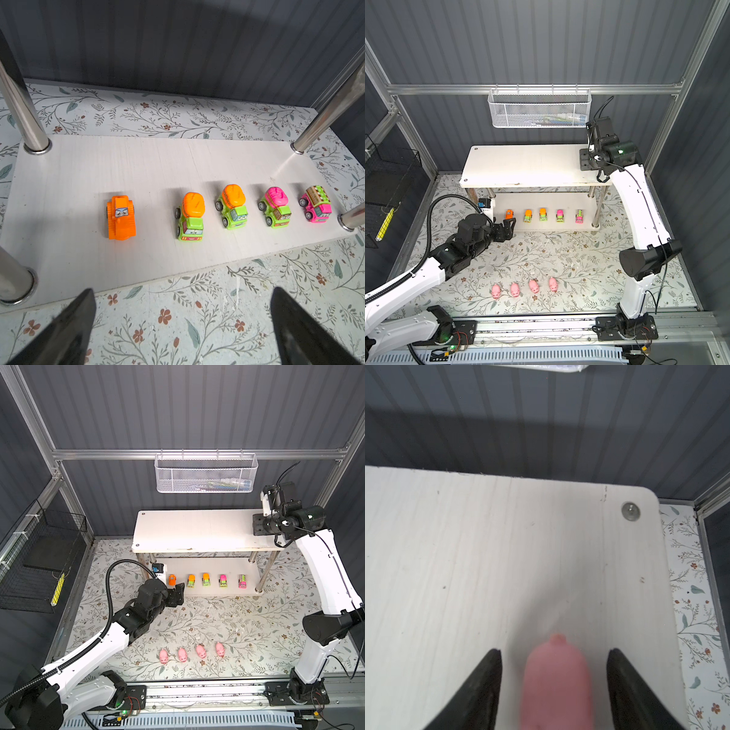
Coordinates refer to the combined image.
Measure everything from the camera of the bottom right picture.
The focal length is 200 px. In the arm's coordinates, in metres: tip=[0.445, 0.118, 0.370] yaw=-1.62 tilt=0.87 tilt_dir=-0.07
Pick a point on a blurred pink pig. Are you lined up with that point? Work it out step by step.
Blurred pink pig: pixel (556, 680)
Going straight down, the gripper lands at: (553, 659)
Gap right in the picture ≈ 0.000 m
Gap up in the picture ≈ -0.006 m
Picture right, in the arm's axes = (cos(yaw), sin(yaw)) = (cos(-1.62), sin(-1.62)) = (-0.049, -0.999)
Picture up, in the arm's axes = (-sin(yaw), cos(yaw)) = (0.999, -0.049)
Move = gap right × picture right + gap up × picture up = 0.000 × (-0.049, -0.999) + (-0.006) × (0.999, -0.049) = (-0.006, 0.000) m
New position = tip + move = (0.445, 0.118) + (-0.006, 0.000) = (0.439, 0.118) m
Length of the move = √((-0.006)² + 0.000²) = 0.006 m
Lined up (within 0.02 m)? 0.006 < 0.02, so yes
